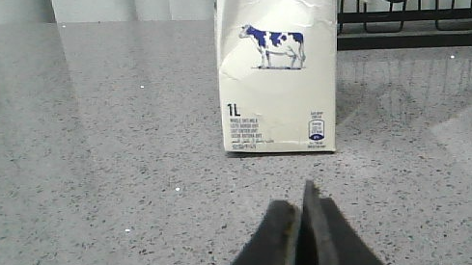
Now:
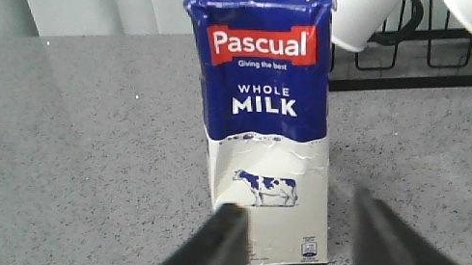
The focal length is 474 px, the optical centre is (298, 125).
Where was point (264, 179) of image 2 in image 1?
[272, 35]
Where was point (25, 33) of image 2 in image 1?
[43, 20]
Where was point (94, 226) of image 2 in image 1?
[96, 132]
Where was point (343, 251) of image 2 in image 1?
[351, 145]
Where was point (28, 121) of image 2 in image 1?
[39, 71]
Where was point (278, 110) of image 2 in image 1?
out of view
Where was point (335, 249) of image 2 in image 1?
[343, 144]
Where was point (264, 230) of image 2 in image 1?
[271, 102]
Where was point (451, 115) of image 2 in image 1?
[460, 62]
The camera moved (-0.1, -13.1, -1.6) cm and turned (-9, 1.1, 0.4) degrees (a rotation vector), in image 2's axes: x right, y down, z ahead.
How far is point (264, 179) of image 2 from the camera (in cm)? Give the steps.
Match in image 1: (272, 35)
Lens distortion: small
Corrected for the turn = (272, 35) rotated by (9, -1.1, -0.4) degrees = (261, -45)
Shift in y = -45 - 179 = -224 px
Pixels from centre = -45 - 125 = -170 px
Depth = (focal length * move down - pixels from centre * move ahead) / shift = (474 * (-13.1) - (-170) * (-1.6)) / (-224) = (-6209.4 - 272) / (-224) = -6481.4 / (-224) = 28.9 cm
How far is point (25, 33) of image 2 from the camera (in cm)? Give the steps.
Match in image 1: (43, 20)
Lens distortion: small
Corrected for the turn = (43, 20) rotated by (9, -1.1, -0.4) degrees = (17, -61)
Shift in y = -61 - 33 = -94 px
Pixels from centre = -61 - 125 = -186 px
Depth = (focal length * move down - pixels from centre * move ahead) / shift = (474 * (-13.1) - (-186) * (-1.6)) / (-94) = (-6209.4 - 297.6) / (-94) = -6507 / (-94) = 69.2 cm
